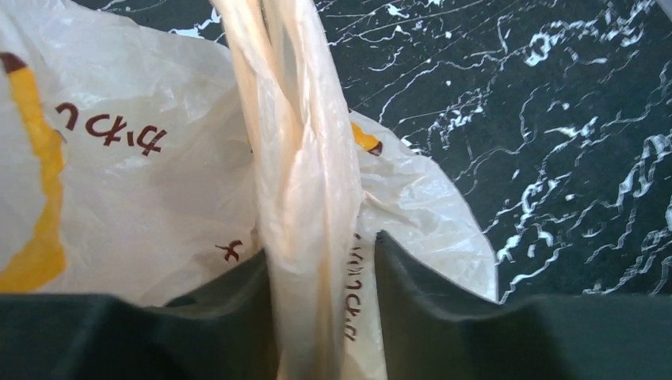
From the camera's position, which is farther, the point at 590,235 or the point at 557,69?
the point at 557,69

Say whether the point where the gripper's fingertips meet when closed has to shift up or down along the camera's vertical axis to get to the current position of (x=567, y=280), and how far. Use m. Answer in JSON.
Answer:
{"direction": "down", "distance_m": 0.059}

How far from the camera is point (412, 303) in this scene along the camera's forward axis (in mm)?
76

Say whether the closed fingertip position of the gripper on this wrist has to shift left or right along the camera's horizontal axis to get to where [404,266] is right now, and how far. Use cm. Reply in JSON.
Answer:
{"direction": "right", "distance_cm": 2.2}

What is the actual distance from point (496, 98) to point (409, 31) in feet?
0.335

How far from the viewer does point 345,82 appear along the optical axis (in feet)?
0.951

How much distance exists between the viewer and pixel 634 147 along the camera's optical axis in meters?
0.343

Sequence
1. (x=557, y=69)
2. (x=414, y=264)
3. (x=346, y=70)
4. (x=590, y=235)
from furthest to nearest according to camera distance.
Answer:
(x=557, y=69), (x=590, y=235), (x=346, y=70), (x=414, y=264)

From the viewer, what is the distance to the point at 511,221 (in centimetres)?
30.1

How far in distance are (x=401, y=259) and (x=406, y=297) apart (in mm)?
27

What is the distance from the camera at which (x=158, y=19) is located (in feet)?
0.875

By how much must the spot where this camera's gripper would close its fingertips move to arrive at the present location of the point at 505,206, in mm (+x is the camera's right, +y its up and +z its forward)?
(151, 8, 153)

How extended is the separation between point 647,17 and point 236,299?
520 millimetres

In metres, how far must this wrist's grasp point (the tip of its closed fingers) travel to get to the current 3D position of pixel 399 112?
0.181

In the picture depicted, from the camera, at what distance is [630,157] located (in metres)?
0.340

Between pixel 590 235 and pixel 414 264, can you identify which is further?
pixel 590 235

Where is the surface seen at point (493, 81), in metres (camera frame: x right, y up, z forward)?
(0.147, 0.105, 0.321)

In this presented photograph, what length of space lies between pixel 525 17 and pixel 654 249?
0.260 m

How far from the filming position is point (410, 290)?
84mm

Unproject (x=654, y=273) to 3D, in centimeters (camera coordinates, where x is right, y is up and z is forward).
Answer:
(30.3, -7.6, 32.3)

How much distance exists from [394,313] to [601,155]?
34.9 cm

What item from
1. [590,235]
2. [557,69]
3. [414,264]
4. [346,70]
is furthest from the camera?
[557,69]

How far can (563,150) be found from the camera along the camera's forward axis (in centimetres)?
32.5

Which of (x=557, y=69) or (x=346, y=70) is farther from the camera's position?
(x=557, y=69)

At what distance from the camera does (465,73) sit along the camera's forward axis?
1.037ft

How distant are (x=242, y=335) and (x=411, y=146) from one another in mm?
248

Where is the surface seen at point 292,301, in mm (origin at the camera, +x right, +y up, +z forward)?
(-15, -36, 114)
